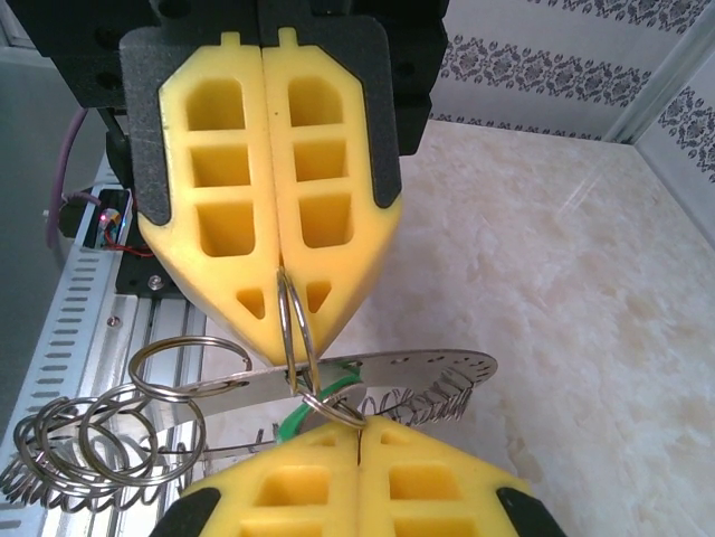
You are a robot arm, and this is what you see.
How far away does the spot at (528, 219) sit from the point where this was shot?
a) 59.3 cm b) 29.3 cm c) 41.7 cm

a

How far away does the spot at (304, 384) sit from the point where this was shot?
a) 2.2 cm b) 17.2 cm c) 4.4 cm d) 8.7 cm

d

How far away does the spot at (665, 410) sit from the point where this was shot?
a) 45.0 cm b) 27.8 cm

a

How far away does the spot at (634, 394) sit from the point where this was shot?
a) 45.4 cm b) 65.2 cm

a

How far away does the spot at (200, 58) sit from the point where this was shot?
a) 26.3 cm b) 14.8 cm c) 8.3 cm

c

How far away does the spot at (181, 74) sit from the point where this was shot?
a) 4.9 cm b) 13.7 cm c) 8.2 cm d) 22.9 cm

c

